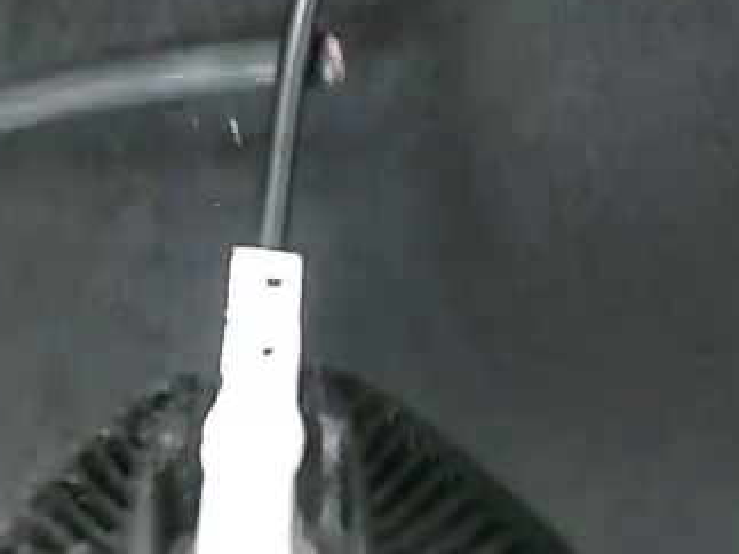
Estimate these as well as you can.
- At what distance from the camera does the white plug at <250, 500> appear? (in mm)
- 116 millimetres.
- Not the pixel distance, the real one: how far is the white plug at <250, 500> from the spot at pixel <584, 420>? (in mm)
- 66 millimetres.
- Quick one: depth of the spot at pixel <387, 12>? (in mm)
- 138 millimetres.
